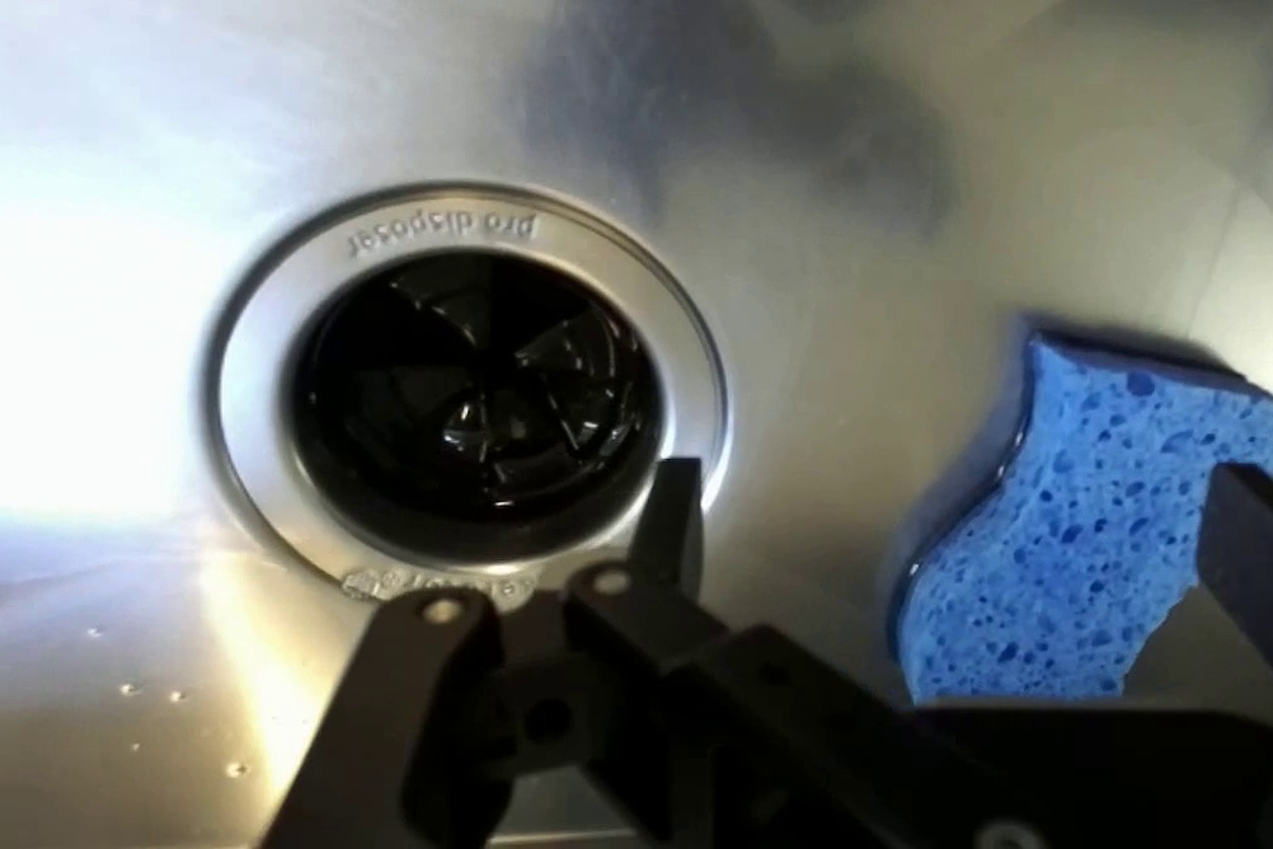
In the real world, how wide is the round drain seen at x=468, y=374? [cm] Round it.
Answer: The physical width of the round drain seen at x=468, y=374 comes out to 12 centimetres.
